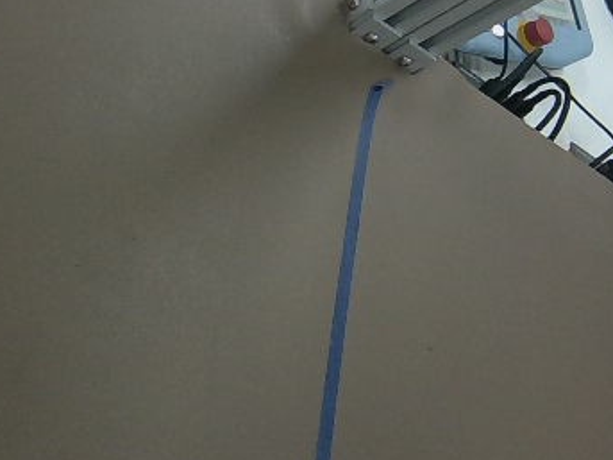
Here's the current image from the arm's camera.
camera range to pixel (299, 242): 480 millimeters
farther of pixel (59, 47) and pixel (395, 308): pixel (395, 308)
spatial distance pixel (395, 308) to pixel (299, 242): 80 millimeters
z offset pixel (610, 6) from pixel (276, 394): 603 millimeters
pixel (67, 93) observed depth: 405 millimeters
